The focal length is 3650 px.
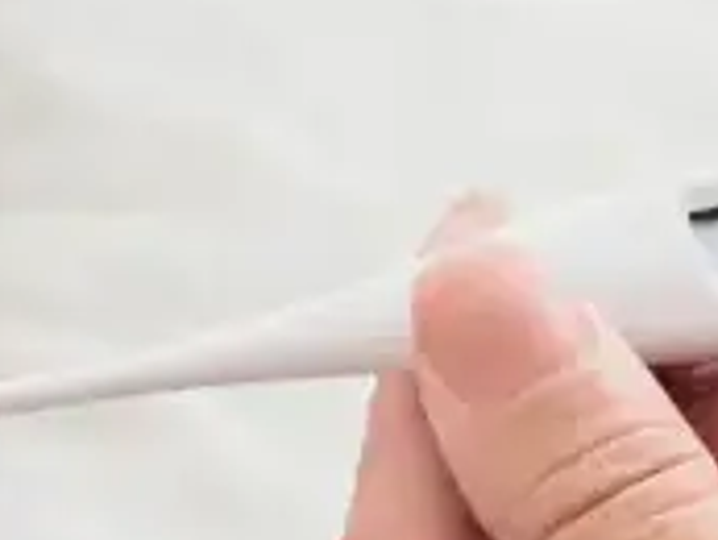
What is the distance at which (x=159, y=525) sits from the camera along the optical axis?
846 millimetres

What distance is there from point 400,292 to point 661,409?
52 mm

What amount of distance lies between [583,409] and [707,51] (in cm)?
33

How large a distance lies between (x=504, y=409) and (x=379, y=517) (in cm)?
6

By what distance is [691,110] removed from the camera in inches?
34.4

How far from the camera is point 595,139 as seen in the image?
0.87 meters

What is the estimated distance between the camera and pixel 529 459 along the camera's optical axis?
1.86ft

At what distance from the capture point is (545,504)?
1.86 ft

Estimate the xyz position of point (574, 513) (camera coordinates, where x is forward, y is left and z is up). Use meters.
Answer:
(0.57, -0.03, -0.04)

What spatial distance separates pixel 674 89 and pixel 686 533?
0.33 metres

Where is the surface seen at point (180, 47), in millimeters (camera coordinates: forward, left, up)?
(885, 43, 54)

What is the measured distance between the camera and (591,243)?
2.01 ft

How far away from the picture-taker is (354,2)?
89cm

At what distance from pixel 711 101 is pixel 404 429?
271 millimetres

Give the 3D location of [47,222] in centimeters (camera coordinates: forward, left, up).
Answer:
(88, 8, 1)

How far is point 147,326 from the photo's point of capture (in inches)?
34.0

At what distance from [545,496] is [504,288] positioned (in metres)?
0.03

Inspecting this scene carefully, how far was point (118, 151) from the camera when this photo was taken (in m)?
0.88
